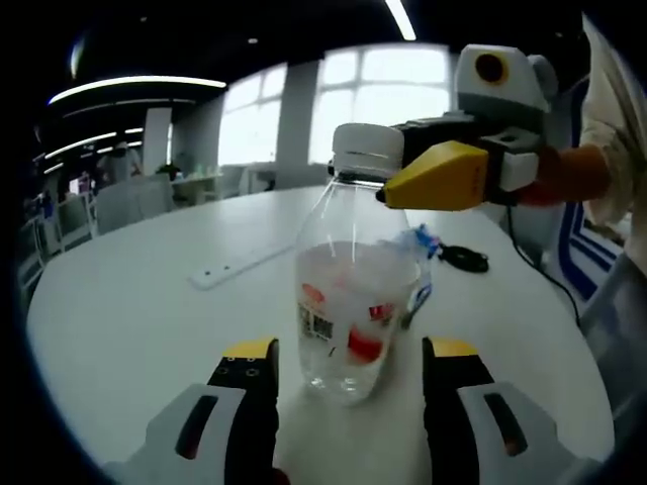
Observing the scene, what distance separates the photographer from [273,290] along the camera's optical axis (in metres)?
0.267

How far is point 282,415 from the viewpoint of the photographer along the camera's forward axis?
0.382 feet

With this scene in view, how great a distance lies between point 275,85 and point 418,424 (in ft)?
12.747

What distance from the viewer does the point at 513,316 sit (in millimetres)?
234

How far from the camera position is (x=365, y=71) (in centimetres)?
204.1

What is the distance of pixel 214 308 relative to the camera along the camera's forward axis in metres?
0.214

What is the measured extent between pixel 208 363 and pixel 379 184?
196 millimetres

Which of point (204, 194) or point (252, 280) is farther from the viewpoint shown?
point (204, 194)

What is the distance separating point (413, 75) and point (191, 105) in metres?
5.277

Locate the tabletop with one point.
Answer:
(131, 313)

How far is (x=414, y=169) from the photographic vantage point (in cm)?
7.4

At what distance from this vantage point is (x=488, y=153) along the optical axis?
0.242 ft

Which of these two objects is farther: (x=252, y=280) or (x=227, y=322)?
(x=252, y=280)

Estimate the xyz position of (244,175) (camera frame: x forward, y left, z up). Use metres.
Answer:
(2.561, 1.352, 1.003)

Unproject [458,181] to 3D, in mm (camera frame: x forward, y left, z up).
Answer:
(75, -46, 27)

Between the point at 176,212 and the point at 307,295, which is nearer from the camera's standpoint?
the point at 307,295

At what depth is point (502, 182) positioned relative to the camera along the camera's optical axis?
0.082 m

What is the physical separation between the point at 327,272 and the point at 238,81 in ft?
15.548

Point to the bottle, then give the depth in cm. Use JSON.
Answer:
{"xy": [356, 303], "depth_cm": 8.7}
